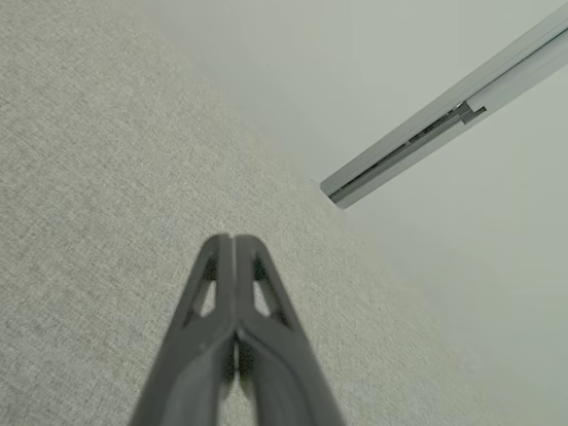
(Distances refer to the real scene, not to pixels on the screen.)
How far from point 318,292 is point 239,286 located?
248mm

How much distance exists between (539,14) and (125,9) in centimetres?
58.0

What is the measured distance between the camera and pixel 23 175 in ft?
0.660

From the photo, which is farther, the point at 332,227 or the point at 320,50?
the point at 320,50

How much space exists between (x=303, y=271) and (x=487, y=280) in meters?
0.712

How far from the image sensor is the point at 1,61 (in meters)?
0.232

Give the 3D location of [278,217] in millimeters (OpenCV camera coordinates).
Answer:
(-4, 3, 355)

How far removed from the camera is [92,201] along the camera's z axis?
0.223m

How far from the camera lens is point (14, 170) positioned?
199 millimetres

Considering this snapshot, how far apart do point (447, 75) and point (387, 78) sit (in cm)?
8.5

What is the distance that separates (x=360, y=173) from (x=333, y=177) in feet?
0.147

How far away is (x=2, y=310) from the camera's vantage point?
0.534 ft

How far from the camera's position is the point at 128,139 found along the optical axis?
0.894ft

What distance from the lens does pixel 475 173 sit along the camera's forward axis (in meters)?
0.833

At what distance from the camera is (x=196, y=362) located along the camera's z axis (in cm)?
7.2

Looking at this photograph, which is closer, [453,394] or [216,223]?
[216,223]

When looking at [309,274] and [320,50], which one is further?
[320,50]

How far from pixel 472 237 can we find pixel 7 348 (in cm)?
84.8

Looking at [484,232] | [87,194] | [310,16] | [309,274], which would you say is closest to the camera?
[87,194]

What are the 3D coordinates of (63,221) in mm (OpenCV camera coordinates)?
(-92, 4, 203)

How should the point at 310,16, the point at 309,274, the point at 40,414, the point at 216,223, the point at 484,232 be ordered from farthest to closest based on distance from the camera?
the point at 484,232, the point at 310,16, the point at 309,274, the point at 216,223, the point at 40,414

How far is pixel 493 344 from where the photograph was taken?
1.020m

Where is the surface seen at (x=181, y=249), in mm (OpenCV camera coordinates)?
(-52, 19, 251)
